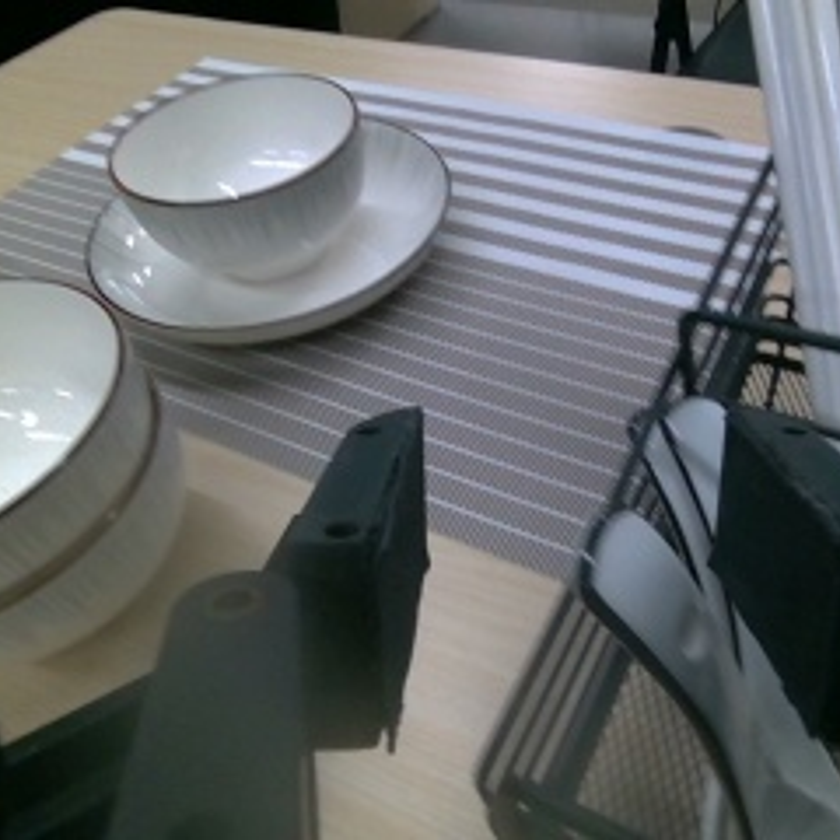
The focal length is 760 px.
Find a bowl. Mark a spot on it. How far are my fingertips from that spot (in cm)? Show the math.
Where the fingertips would meet: at (565, 462), depth: about 11.2 cm
Bowl: at (236, 162), depth: about 38.4 cm
Ahead = object depth - fingertip depth = 38.4 - 11.2 = 27.2 cm
Right of the fingertips: about -14.5 cm
Down from the fingertips: about -13.6 cm
Distance = sqrt(ahead^2 + right^2 + down^2) = sqrt(27.2^2 + (-14.5)^2 + (-13.6)^2) = 33.7 cm
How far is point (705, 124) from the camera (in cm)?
45.9
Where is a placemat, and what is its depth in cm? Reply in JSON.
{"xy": [519, 341], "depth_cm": 34.7}
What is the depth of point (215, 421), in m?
0.330
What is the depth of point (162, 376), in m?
0.351
